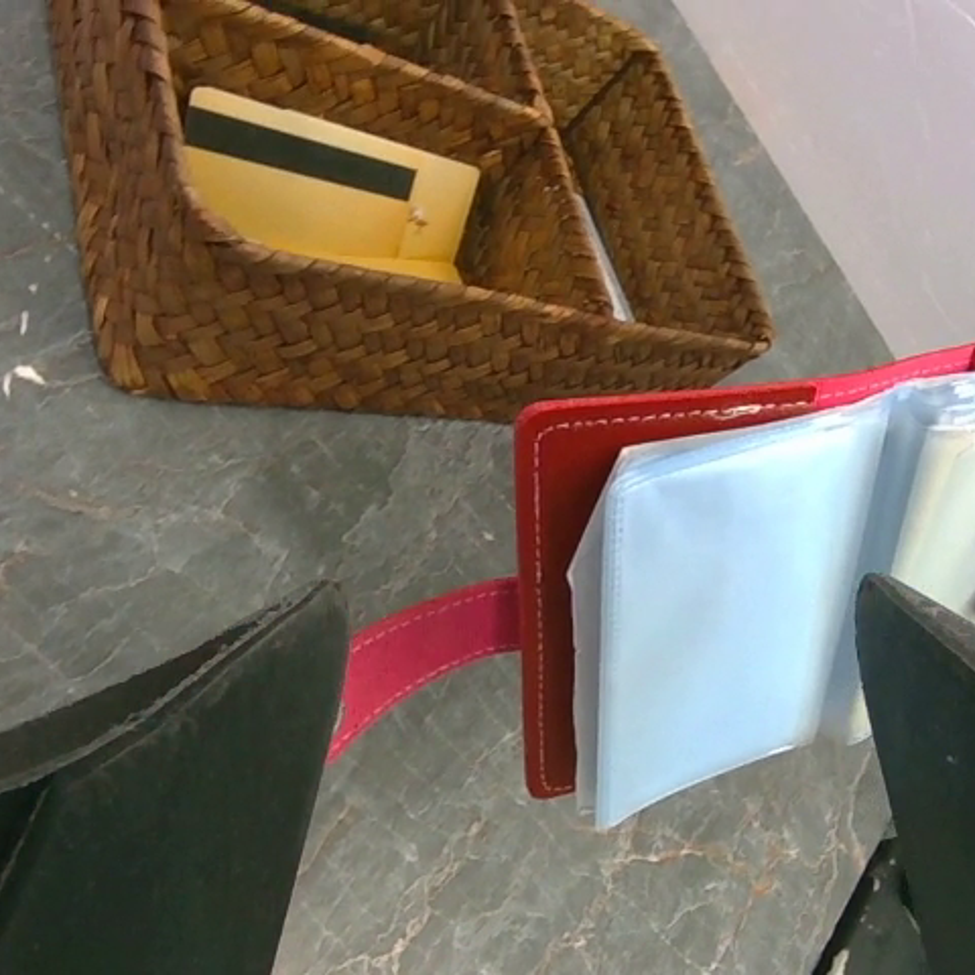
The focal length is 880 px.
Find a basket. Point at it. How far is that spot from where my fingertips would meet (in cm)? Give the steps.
Where the fingertips would meet: pixel (599, 600), depth ≈ 14.9 cm
Basket: pixel (234, 323), depth ≈ 25.1 cm
Ahead = object depth - fingertip depth = 25.1 - 14.9 = 10.2 cm
Right of the fingertips ≈ -10.6 cm
Down from the fingertips ≈ -6.6 cm
Straight-line distance = sqrt(ahead^2 + right^2 + down^2) = sqrt(10.2^2 + (-10.6)^2 + (-6.6)^2) = 16.1 cm
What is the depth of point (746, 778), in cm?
38.2
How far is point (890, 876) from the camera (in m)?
0.420
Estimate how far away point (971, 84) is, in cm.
63.8
